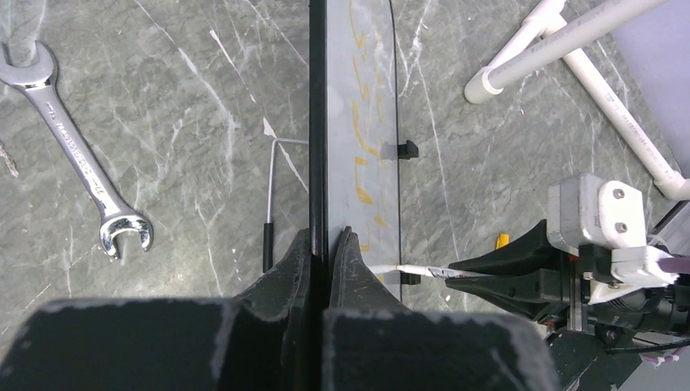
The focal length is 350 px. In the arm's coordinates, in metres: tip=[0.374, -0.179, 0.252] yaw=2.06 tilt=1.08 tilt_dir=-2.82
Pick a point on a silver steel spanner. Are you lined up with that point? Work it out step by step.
Silver steel spanner: at (77, 155)
Where the gripper would land if lowered straight down: (271, 248)
Offset right in the picture ≈ -0.185 m
Offset up in the picture ≈ 0.083 m
Picture right, in the arm's axes = (cos(yaw), sin(yaw)) = (cos(2.06), sin(2.06)) = (-0.470, 0.883)
Picture up, in the arm's axes = (-sin(yaw), cos(yaw)) = (-0.883, -0.470)
Move = offset right × picture right + offset up × picture up = -0.185 × (-0.470, 0.883) + 0.083 × (-0.883, -0.470) = (0.014, -0.202) m
Goal = tip + move = (0.374, -0.179) + (0.014, -0.202) = (0.388, -0.381) m
Distance to move = √(0.014² + (-0.202)²) = 0.202 m
Lined up (within 0.02 m)? 0.202 ≥ 0.02, so no
